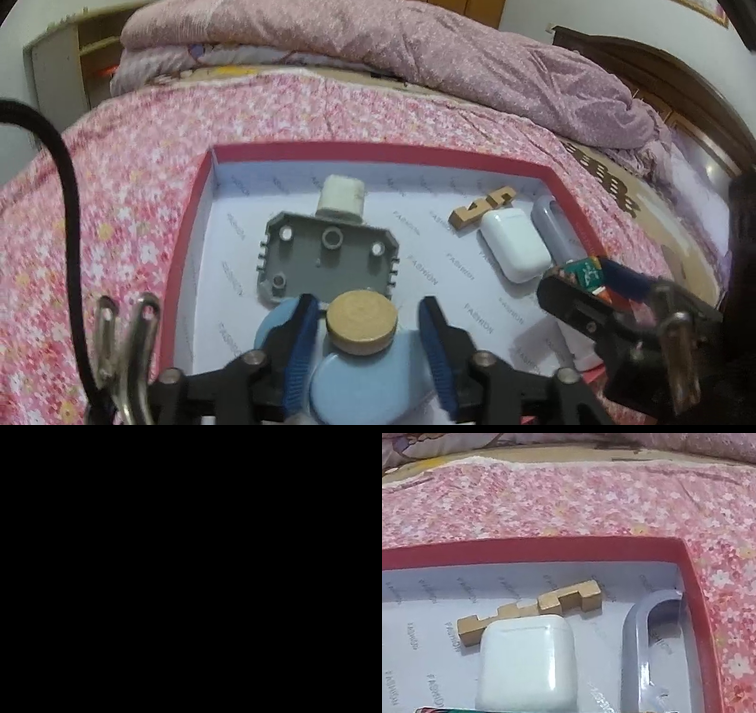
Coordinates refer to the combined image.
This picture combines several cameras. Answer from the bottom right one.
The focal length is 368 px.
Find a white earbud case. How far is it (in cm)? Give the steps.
Location: (529, 660)
Endpoints: (481, 664), (576, 664)
Size in pixels = 576 - 481 = 95 px
Physical size ≈ 4.1 cm
Distance = focal length * physical size / size in pixels = 368 * 4.1 / 95 = 15.9 cm
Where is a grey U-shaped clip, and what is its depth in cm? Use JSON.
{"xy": [636, 648], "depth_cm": 15.2}
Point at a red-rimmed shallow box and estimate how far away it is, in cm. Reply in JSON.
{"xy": [701, 639], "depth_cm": 14.2}
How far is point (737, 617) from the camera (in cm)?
17.3
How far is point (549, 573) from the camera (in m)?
0.202
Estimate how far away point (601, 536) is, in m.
0.185
